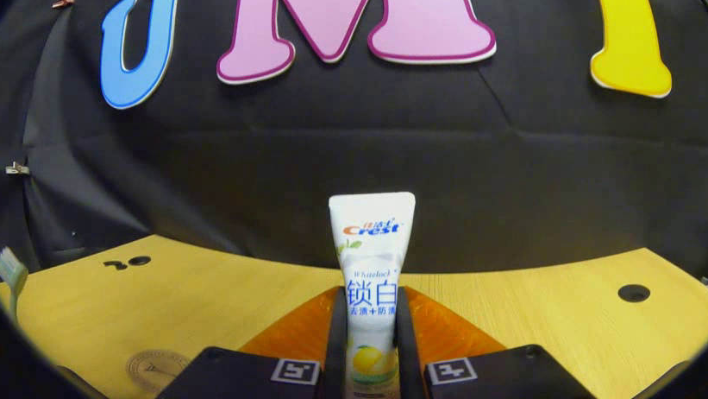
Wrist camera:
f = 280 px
[request] From where this photo was taken, how far away is the toothpaste at [372, 278]? Answer in centimetres. Number only.
[reply] 12.9
[request] Looking from the camera, how much further away is the spot at pixel [179, 177] than the spot at pixel [269, 101]? Answer in centimetres. Number only.
[reply] 11.3
[request] What is the distance between the camera and the spot at pixel [380, 156]? Answer in centimetres. Number only.
[reply] 33.2
[request] How far is the spot at pixel [510, 218] from where the picture was taken? Answer in centimetres. Number only.
[reply] 32.9
